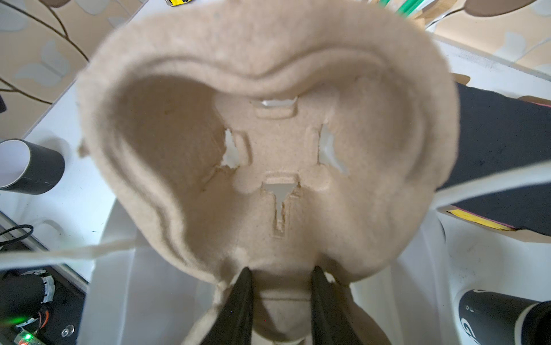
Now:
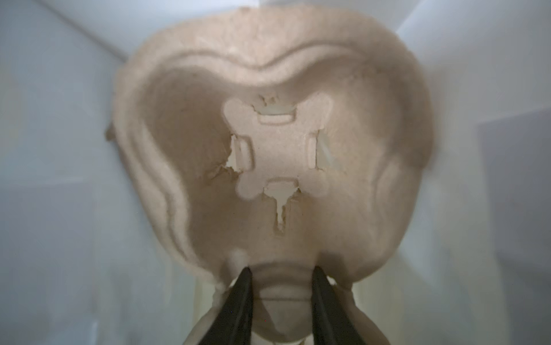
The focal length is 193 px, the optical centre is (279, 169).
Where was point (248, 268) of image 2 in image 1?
moved
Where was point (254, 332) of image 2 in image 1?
moved
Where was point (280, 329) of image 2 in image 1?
moved
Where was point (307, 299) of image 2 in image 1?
moved
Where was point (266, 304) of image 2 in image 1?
moved
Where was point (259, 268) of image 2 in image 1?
moved
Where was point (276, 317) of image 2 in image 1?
moved
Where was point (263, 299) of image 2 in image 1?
moved
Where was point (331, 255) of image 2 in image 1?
moved
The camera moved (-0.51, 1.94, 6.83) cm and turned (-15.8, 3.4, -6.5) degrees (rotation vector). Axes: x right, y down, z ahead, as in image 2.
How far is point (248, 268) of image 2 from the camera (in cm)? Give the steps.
Same point in image 1: it moved, so can't triangulate
Depth ~ 9.1 cm
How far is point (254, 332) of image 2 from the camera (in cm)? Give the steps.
Same point in image 1: it moved, so can't triangulate
Depth ~ 8.7 cm
